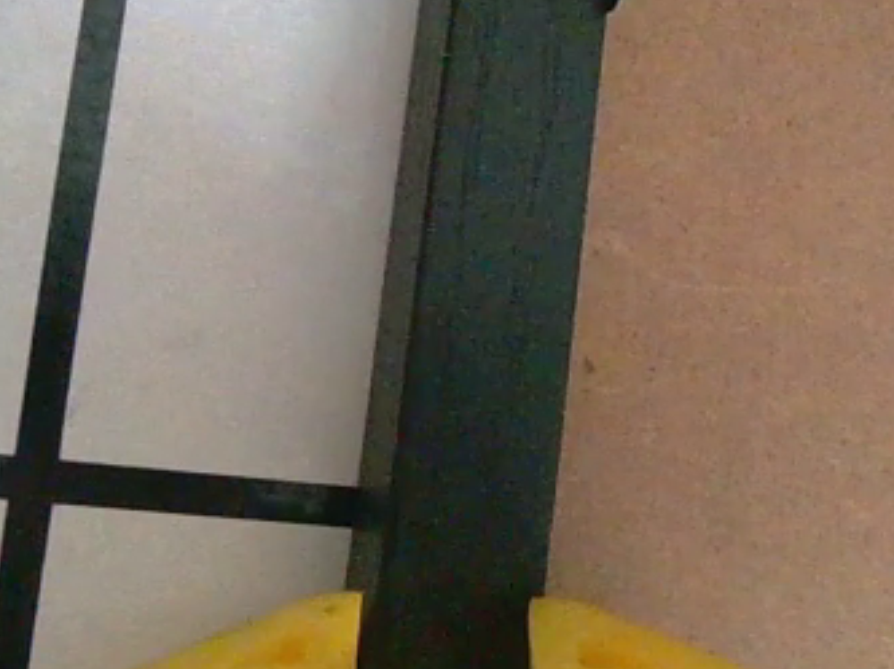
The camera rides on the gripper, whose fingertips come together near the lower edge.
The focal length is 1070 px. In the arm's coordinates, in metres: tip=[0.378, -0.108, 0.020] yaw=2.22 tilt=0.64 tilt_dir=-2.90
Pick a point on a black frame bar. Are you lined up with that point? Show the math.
Black frame bar: at (508, 154)
Where the gripper would land, going straight down: (437, 653)
Error right in the image ~ 0.006 m
Error up in the image ~ 0.044 m
Image right, in the arm's axes = (cos(yaw), sin(yaw)) = (cos(2.22), sin(2.22)) = (-0.605, 0.797)
Image up, in the arm's axes = (-sin(yaw), cos(yaw)) = (-0.797, -0.605)
Move = error right * image right + error up * image up = 0.006 * (-0.605, 0.797) + 0.044 * (-0.797, -0.605) = (-0.039, -0.022) m
Target = tip + move = (0.378, -0.108) + (-0.039, -0.022) = (0.339, -0.130) m
Length of the move = sqrt((-0.039)**2 + (-0.022)**2) = 0.045 m
Lined up (within 0.02 m)? 0.045 >= 0.02, so no
